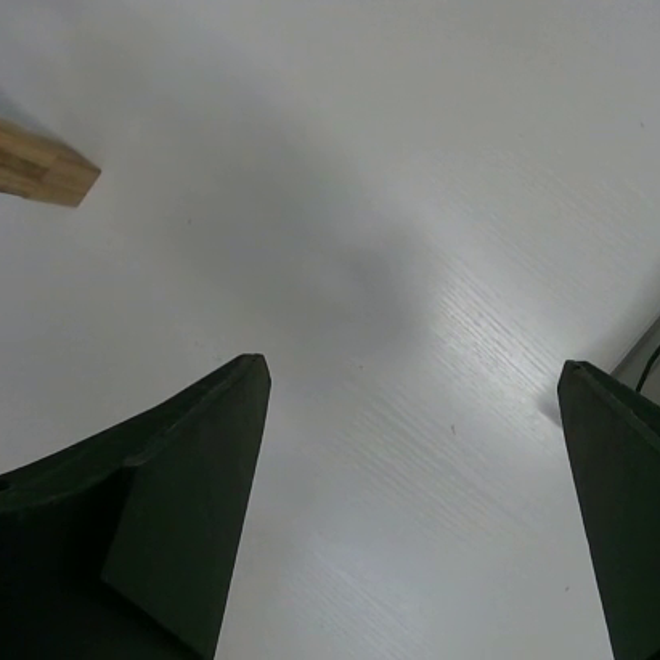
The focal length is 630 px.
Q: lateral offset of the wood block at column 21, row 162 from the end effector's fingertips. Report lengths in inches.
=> 7.9 to the left
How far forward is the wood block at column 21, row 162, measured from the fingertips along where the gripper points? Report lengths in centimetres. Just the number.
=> 17.7
